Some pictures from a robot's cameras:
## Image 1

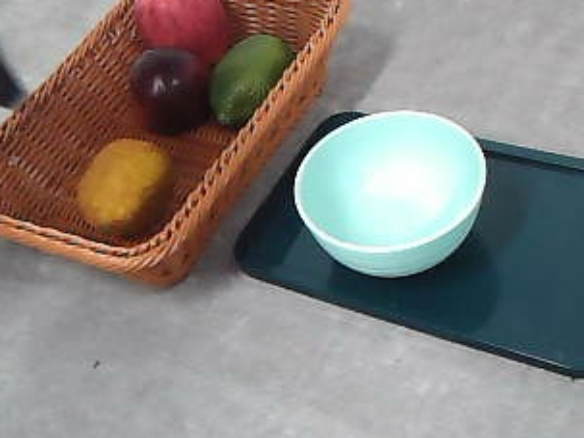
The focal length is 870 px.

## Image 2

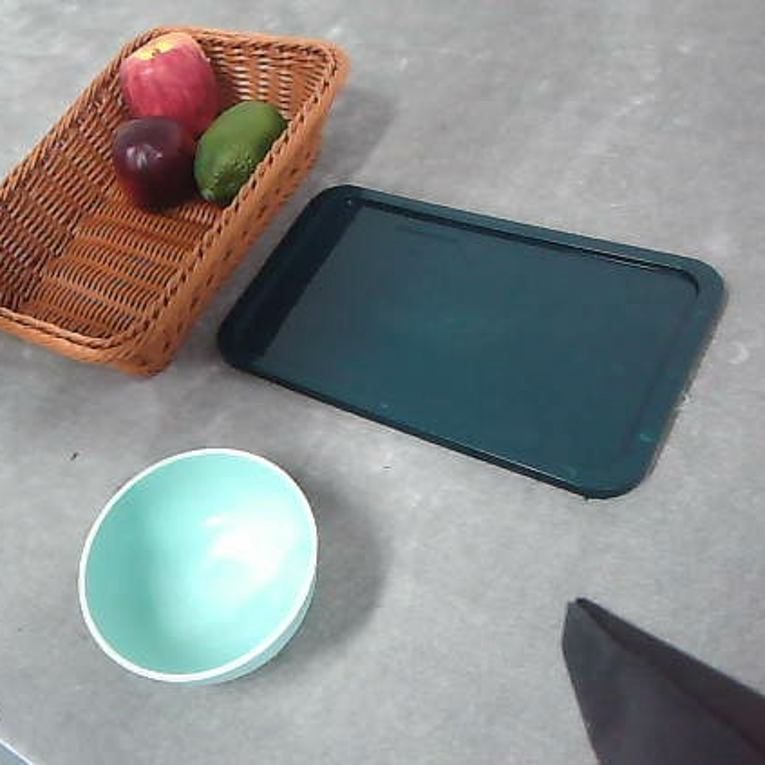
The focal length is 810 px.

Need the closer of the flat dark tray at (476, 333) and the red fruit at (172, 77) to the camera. flat dark tray
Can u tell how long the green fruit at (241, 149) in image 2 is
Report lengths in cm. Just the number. 7.7
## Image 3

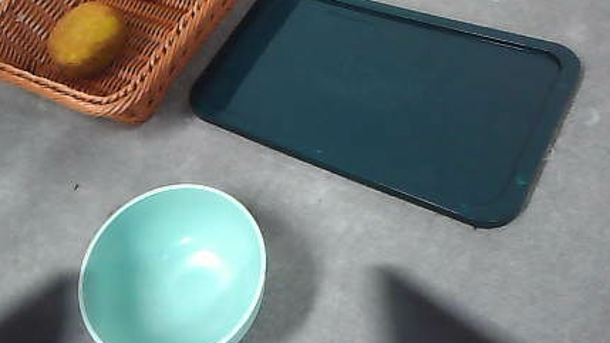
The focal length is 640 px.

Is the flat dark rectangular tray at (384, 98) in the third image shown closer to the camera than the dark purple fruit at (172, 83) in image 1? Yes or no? yes
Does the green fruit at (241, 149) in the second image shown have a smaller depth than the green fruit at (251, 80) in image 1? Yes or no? yes
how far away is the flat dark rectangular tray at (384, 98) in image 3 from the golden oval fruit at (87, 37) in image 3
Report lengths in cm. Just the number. 24.7
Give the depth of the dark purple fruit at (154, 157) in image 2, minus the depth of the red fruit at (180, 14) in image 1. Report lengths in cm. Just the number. -10.6
